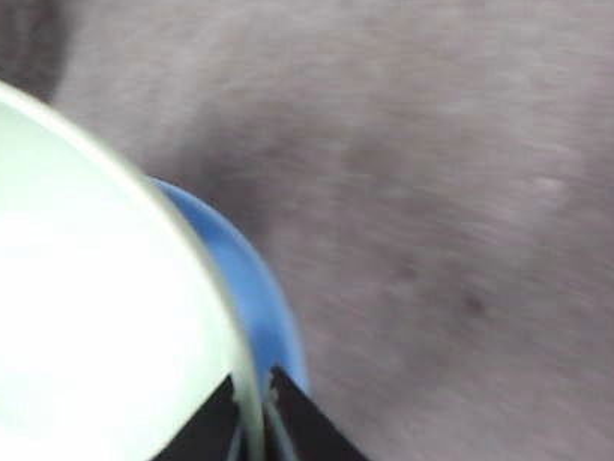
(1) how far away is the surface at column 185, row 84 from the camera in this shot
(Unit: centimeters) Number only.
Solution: 26.1
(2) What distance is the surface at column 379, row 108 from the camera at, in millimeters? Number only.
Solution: 249
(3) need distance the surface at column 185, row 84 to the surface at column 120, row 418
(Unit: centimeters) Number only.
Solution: 15.1
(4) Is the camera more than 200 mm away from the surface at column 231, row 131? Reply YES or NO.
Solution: YES
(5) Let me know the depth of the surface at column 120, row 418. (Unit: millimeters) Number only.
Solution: 147
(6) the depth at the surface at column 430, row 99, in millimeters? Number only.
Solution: 247
